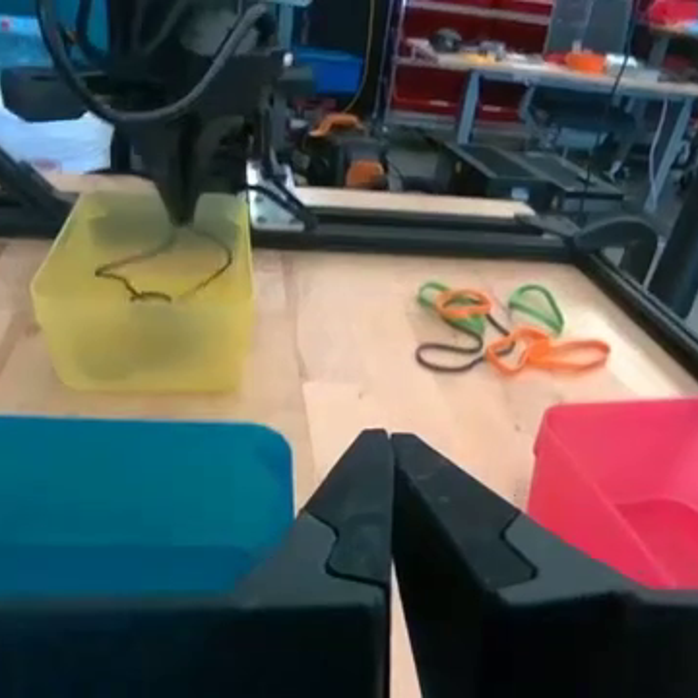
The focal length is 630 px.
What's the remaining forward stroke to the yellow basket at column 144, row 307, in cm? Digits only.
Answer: 24.0
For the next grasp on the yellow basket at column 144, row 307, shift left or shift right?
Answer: left
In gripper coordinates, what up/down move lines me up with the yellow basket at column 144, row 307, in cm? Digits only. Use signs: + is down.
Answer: 4.4
